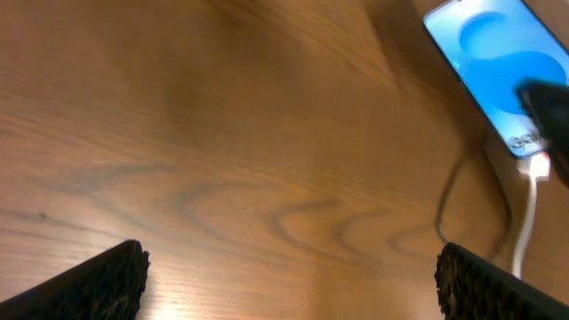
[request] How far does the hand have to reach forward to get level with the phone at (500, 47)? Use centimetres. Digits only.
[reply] 19.4
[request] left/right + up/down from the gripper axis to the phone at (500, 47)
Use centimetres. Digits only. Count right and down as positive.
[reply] [17.2, -4.0]
